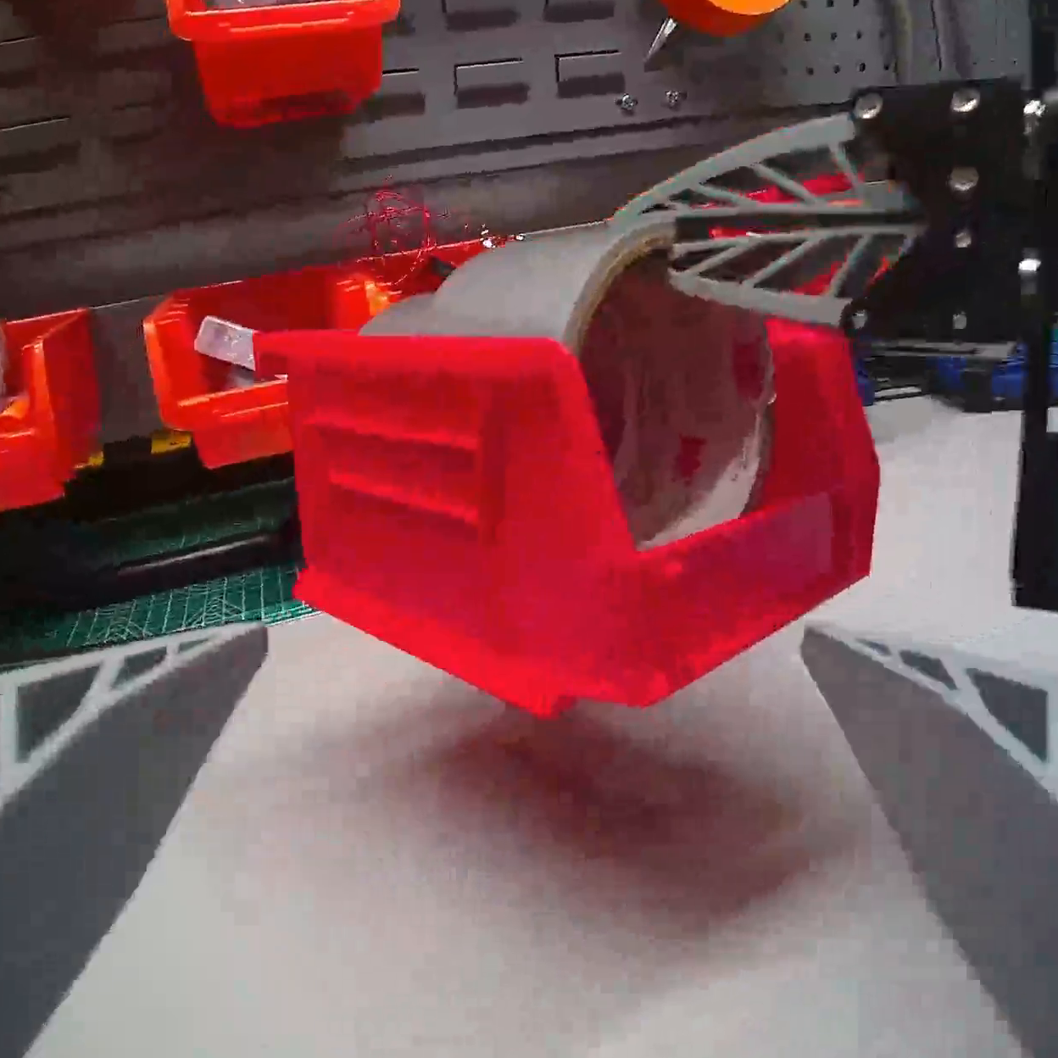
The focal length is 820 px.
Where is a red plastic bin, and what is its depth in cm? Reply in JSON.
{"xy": [460, 512], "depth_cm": 17.2}
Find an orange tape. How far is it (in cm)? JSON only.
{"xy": [709, 4], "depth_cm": 53.3}
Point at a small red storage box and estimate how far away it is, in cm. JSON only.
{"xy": [24, 465], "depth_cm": 33.8}
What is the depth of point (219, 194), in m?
0.510
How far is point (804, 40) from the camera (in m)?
0.617
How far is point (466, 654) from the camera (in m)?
0.177
